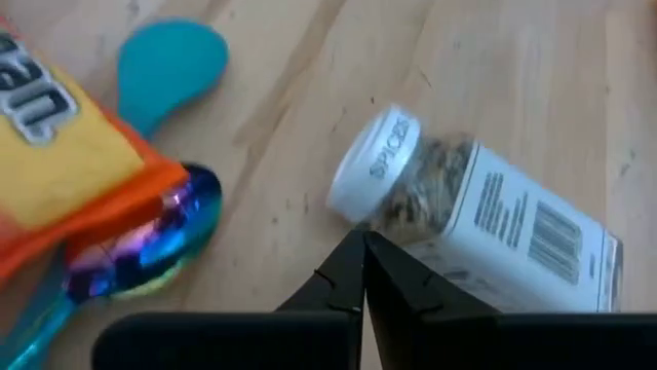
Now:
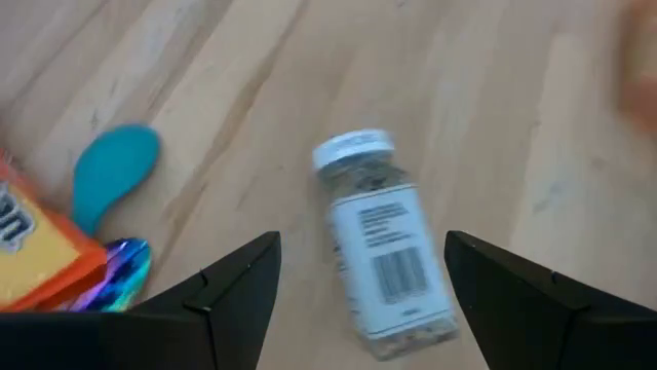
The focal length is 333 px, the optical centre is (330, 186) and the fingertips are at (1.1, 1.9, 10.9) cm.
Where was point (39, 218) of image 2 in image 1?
[82, 100]
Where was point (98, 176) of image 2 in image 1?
[152, 69]
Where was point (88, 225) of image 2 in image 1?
[142, 132]
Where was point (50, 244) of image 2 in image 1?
[104, 139]
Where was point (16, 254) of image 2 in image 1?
[45, 148]
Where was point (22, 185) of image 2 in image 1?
[40, 60]
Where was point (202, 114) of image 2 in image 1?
[276, 25]
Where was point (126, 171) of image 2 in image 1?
[190, 72]
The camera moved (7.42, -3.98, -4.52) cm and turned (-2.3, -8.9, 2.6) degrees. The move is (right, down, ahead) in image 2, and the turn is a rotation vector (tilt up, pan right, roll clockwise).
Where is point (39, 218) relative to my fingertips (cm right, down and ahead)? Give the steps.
Match in image 1: (82, 100)
Lens distortion: small
Without the rotation = (82, 100) rotated by (2.3, 8.9, -2.6) degrees = (149, 104)
Parallax in y = 104 - 218 = -114 px
Pixels from centre = 104 - 186 = -82 px
Depth = (focal length × move down - pixels from centre × move ahead) / parallax = (333 × (-3.98) - (-82) × (-4.52)) / (-114) = (-1325.34 - 370.64) / (-114) = -1695.98 / (-114) = 14.9 cm
Right of the camera ≈ -13.2 cm
Down from the camera ≈ 1.5 cm
From the fingertips = (right, down, depth) - fingertips = (-13.2, 1.5, 14.9) - (1.1, 1.9, 10.9) = (-14.3, -0.4, 4.0) cm
Between the fingers? no
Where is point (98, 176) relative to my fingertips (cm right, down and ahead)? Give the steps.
Match in image 1: (152, 69)
Lens distortion: small
Without the rotation = (152, 69) rotated by (2.3, 8.9, -2.6) degrees = (207, 69)
Parallax in x = 207 - 98 = 109 px
Pixels from centre = 207 - 330 = -123 px
Depth = (focal length × move right - pixels from centre × move ahead) / parallax = (333 × 7.42 - (-123) × (-4.52)) / 109 = (2470.86 - 555.96) / 109 = 1914.9 / 109 = 17.6 cm
Right of the camera ≈ -12.5 cm
Down from the camera ≈ -0.5 cm
From the fingertips = (right, down, depth) - fingertips = (-12.5, -0.5, 17.6) - (1.1, 1.9, 10.9) = (-13.6, -2.4, 6.7) cm
Between the fingers? no
